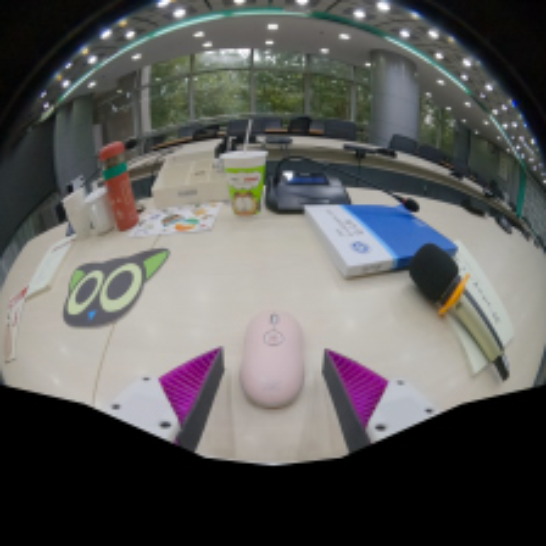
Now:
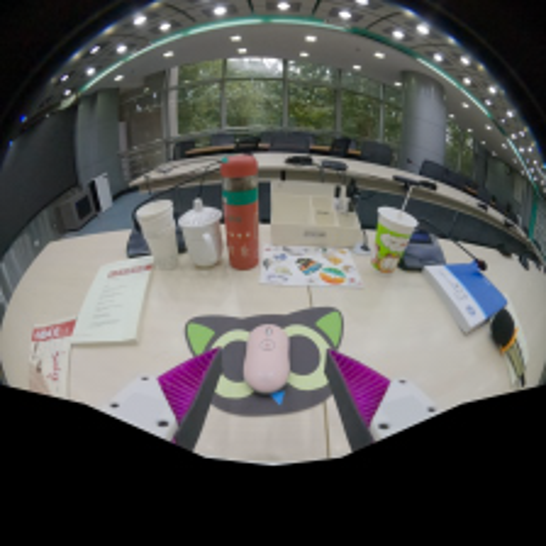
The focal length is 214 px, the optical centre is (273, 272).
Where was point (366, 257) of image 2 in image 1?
hidden
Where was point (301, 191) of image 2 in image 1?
[187, 159]
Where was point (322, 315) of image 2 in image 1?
[153, 255]
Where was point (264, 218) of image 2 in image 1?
hidden
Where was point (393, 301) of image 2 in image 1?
[238, 240]
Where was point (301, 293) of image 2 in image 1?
[149, 240]
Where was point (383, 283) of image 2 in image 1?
[239, 226]
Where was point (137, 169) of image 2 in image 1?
hidden
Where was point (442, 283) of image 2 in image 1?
[319, 220]
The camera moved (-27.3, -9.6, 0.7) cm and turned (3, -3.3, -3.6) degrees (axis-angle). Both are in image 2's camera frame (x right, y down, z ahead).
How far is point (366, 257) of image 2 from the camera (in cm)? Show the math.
Match in image 1: hidden, so can't triangulate
Depth by eye ≈ 48.7 cm
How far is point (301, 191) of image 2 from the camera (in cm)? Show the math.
Match in image 1: (187, 159)
Lens distortion: too large to triangulate
Depth by eye ≈ 54.6 cm
